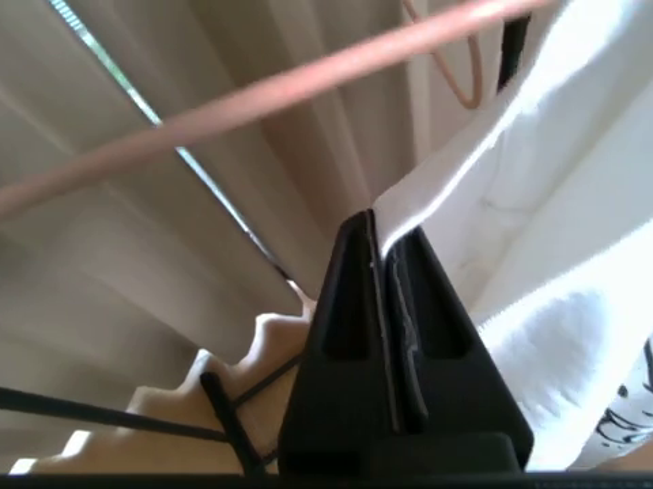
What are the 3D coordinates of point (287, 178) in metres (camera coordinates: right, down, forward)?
(-0.072, -0.125, 0.844)

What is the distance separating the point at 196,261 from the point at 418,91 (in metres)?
0.53

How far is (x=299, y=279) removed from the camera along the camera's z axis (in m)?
1.11

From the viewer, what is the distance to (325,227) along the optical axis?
1052 millimetres

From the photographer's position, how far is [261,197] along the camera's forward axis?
2.675 feet

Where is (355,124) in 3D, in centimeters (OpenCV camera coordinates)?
(5.6, -22.7, 83.6)

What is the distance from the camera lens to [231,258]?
3.103 feet

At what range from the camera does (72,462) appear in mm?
1215

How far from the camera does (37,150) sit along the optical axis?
52.4cm

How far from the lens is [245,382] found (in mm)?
1205

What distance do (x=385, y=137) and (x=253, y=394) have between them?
74.8cm

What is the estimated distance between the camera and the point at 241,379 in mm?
1213

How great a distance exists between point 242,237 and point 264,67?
36.9 centimetres

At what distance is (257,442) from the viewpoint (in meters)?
1.12

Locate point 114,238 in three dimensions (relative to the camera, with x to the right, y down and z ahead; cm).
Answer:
(-33.1, -1.0, 70.9)

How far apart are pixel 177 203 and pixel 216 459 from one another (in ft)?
2.38
